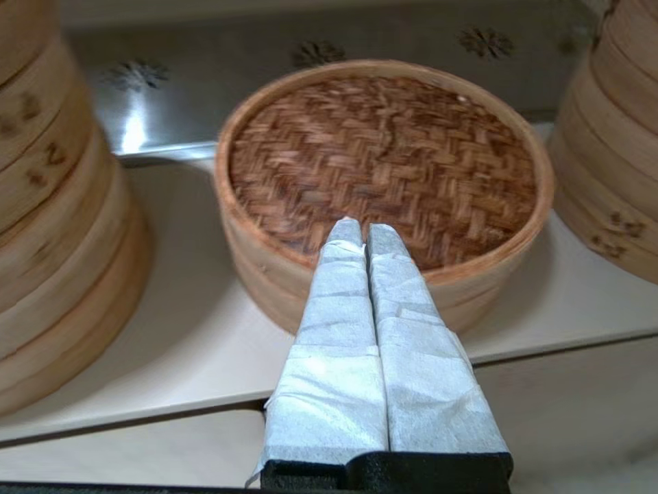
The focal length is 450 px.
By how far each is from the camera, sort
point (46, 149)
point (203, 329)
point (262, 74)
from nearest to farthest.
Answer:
point (46, 149), point (203, 329), point (262, 74)

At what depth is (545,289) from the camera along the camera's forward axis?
40.1 cm

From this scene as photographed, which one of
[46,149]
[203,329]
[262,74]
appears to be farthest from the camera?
[262,74]

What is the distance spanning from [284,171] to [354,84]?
0.428 ft

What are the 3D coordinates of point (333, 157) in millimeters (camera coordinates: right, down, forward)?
(3, -72, 363)

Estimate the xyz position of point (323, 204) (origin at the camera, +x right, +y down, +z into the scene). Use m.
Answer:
(-0.005, -0.032, 0.333)

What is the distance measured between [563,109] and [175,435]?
47.4cm

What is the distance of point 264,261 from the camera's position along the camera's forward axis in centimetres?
30.5

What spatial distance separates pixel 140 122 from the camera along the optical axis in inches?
22.27

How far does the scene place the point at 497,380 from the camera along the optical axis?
42.1 centimetres

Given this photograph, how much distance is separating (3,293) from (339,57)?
0.535 meters

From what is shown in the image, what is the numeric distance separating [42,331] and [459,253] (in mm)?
293

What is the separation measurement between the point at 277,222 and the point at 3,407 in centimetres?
24.6

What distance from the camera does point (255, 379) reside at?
14.08 inches

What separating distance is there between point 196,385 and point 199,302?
0.076 metres

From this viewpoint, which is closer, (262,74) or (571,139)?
(571,139)

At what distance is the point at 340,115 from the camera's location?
39.4 cm

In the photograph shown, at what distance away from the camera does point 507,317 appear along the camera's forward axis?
38.6 centimetres

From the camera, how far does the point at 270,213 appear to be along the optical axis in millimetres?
329

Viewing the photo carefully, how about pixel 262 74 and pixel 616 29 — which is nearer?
pixel 616 29

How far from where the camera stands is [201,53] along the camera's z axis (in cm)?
66.2

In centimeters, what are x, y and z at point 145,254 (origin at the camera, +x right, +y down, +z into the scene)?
(-16.8, 0.7, 40.5)
